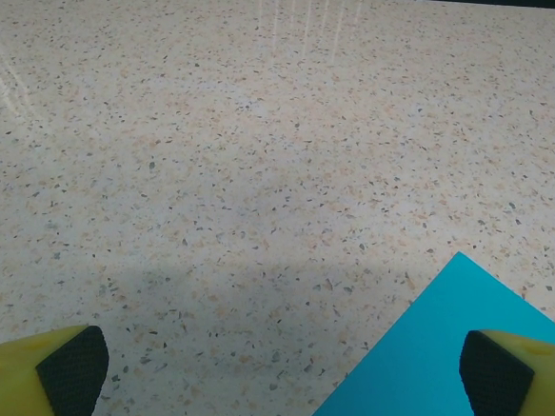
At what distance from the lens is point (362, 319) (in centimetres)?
16.8

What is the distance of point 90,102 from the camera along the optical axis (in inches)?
9.82

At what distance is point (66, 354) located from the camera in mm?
77

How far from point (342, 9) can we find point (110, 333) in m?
0.34

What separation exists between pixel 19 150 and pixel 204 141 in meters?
0.11

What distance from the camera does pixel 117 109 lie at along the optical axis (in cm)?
24.6

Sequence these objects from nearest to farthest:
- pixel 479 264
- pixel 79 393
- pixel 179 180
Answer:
pixel 79 393, pixel 479 264, pixel 179 180

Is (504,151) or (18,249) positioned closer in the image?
(18,249)

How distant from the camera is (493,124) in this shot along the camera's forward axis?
263 mm

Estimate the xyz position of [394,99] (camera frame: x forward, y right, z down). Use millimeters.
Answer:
(272, 86, -80)

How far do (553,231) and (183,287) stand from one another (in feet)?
0.67

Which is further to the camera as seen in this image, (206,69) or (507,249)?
(206,69)

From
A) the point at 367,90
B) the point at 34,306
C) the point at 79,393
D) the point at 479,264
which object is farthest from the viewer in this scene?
the point at 367,90

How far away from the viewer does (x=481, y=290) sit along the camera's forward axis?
18.1 centimetres

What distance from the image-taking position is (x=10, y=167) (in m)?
0.21

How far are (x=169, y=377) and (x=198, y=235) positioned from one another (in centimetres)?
6.9

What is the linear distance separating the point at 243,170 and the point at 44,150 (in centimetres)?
12.0

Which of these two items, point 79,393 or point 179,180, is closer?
point 79,393

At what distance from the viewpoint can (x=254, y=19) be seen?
0.33m

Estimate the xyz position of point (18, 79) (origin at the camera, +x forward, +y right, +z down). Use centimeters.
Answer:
(25.9, -18.2, -9.1)

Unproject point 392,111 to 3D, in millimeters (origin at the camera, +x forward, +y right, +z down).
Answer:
(264, 82, -68)

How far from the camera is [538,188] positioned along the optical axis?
227 millimetres
